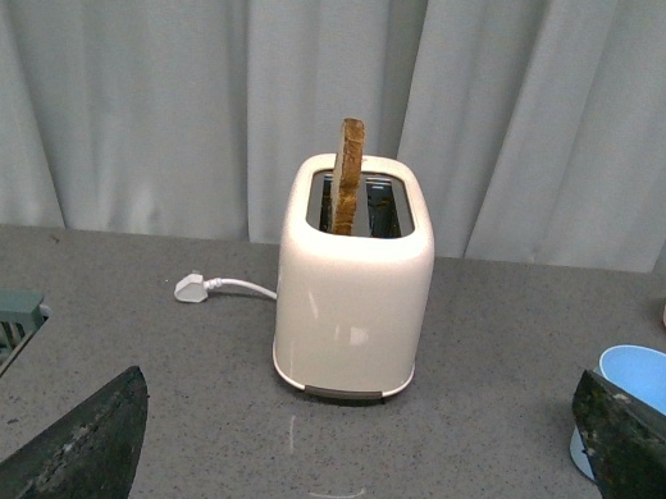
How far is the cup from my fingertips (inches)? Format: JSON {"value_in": 17.1}
